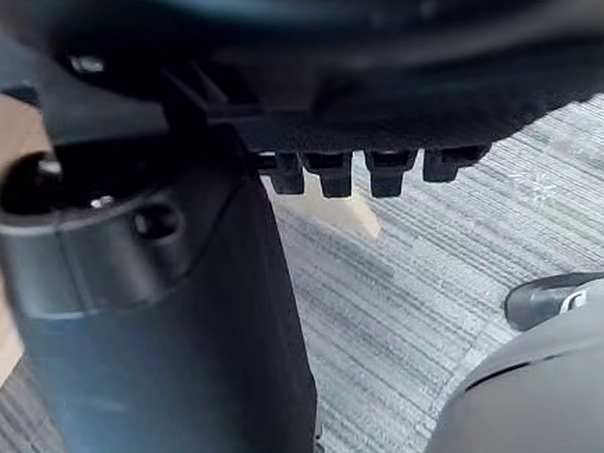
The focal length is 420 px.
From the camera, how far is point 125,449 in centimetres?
5.3

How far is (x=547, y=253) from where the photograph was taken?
1.689ft

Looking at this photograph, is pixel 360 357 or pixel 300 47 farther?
pixel 360 357

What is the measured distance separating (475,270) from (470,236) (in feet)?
0.152

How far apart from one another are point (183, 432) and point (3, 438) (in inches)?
35.18

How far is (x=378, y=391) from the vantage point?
54.5cm

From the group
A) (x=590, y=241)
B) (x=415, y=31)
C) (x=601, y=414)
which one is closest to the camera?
(x=415, y=31)

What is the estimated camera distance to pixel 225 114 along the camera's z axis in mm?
57

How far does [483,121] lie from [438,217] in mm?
537

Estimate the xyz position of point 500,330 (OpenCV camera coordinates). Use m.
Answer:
(0.256, 0.133, 0.512)

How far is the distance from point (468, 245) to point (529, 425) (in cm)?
42.3

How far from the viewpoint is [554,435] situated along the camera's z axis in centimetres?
14.4

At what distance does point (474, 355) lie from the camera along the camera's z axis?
516 mm

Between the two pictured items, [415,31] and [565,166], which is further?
[565,166]

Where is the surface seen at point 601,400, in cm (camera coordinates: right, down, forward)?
(11.8, 6.9, 15.1)

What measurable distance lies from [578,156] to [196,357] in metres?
0.620

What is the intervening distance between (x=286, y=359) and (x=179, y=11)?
0.052 meters

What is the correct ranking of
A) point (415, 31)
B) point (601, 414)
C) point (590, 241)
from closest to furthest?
1. point (415, 31)
2. point (601, 414)
3. point (590, 241)

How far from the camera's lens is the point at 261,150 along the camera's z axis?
2.68 inches

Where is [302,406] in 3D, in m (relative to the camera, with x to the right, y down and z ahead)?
(0.000, 0.033, 0.075)

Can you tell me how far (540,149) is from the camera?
547 mm

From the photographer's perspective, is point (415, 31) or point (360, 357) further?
point (360, 357)

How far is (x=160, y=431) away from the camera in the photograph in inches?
2.07
